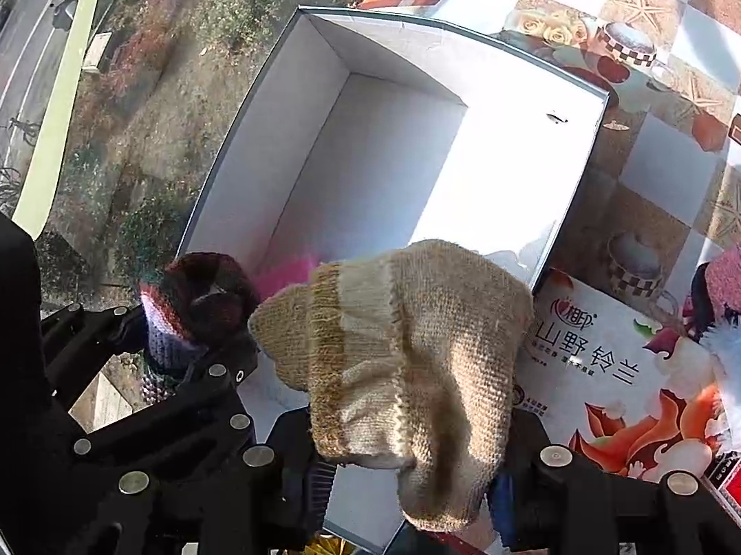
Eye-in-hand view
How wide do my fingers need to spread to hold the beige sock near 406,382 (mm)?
56mm.
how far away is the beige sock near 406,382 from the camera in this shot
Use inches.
3.3in.
